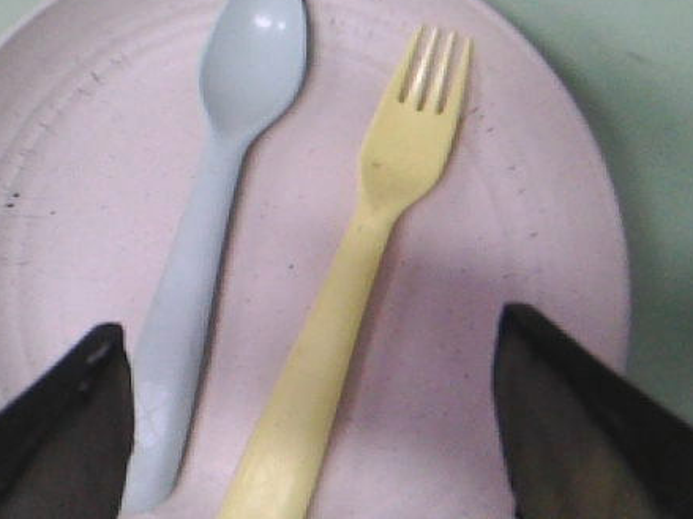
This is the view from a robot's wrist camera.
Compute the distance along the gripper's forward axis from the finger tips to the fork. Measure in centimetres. 12.6 centimeters
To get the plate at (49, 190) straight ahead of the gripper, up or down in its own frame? down
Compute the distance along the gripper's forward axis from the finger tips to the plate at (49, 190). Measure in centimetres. 12.6 centimeters
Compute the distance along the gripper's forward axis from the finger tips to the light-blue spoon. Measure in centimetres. 14.2 centimeters
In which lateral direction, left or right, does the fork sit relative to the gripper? right
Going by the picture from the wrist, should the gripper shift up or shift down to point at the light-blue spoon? up
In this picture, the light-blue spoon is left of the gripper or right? left
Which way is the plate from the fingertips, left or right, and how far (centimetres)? 8.4 centimeters to the left
